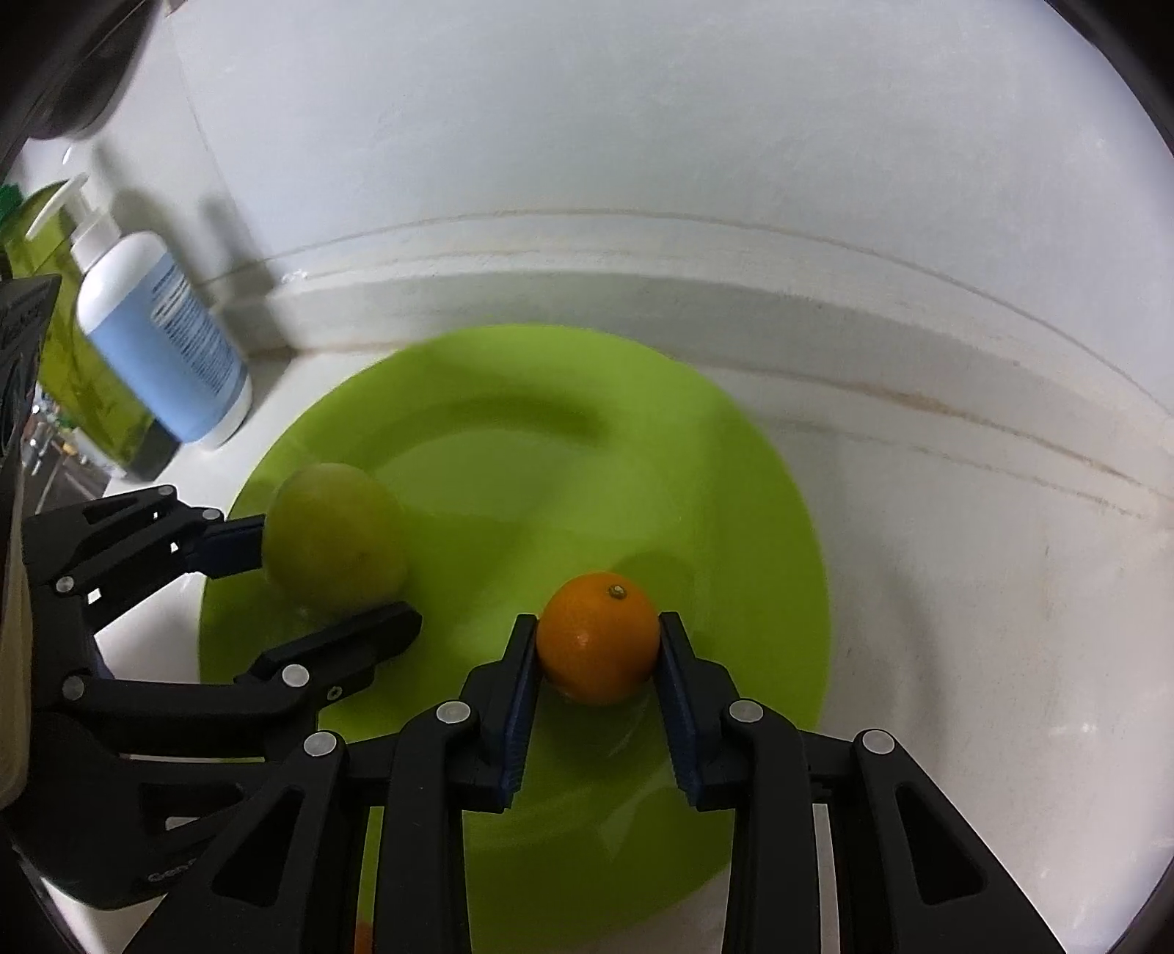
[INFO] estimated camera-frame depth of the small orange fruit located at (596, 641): 10.6 cm.
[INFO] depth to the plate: 16.2 cm.
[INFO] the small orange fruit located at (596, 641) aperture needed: 3.1 cm.
